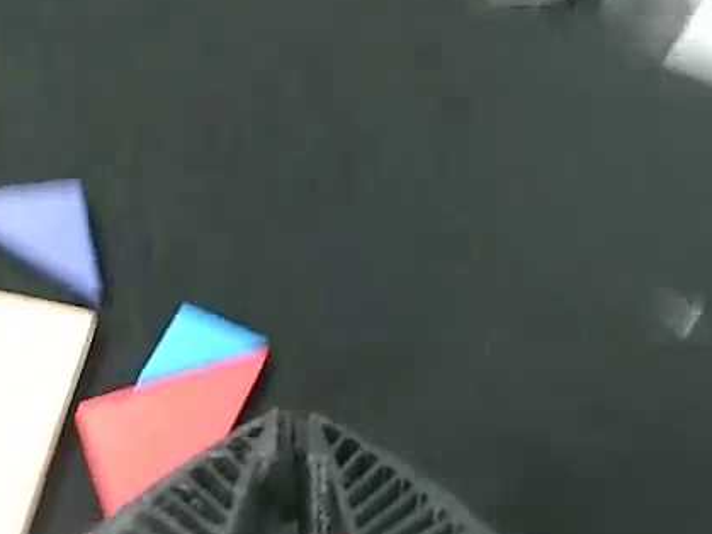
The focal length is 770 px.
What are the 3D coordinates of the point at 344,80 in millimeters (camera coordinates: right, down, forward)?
(-5, -81, 340)

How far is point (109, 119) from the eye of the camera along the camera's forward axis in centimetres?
30.9

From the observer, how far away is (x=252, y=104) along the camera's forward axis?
32.5 cm

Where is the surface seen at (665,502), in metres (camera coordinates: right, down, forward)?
(0.114, 0.087, 0.283)

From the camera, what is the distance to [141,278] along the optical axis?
0.281 m

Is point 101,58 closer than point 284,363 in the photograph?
No

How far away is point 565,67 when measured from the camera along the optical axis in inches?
14.54

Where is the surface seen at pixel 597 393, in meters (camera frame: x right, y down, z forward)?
(0.093, 0.049, 0.297)

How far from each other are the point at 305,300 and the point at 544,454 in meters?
0.105

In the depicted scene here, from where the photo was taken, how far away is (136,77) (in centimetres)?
32.0

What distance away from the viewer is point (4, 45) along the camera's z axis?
0.315 metres

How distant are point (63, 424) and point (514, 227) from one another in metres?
0.190

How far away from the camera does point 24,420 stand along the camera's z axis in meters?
0.251

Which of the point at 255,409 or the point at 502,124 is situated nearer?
the point at 255,409

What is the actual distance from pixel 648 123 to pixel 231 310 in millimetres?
215

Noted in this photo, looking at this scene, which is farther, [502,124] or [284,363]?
[502,124]

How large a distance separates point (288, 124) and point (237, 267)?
70mm

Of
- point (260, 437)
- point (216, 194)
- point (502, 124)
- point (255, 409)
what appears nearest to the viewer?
point (260, 437)

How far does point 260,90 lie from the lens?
329 millimetres

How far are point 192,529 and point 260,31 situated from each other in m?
0.283

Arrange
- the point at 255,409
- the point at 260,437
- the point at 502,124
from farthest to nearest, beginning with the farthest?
the point at 502,124
the point at 255,409
the point at 260,437

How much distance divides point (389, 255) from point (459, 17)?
13.4 centimetres

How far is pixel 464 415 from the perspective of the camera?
0.925ft
